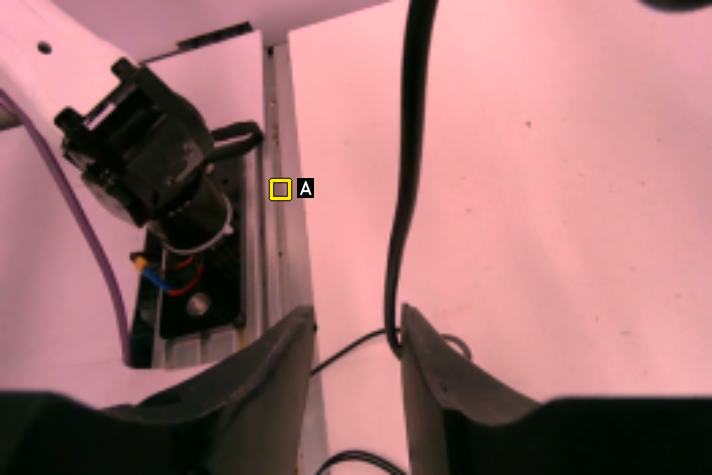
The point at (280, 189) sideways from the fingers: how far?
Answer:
3.3 inches to the left to line up with the point at (280, 189).
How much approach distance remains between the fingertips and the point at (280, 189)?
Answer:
That'd be 9.8 inches.
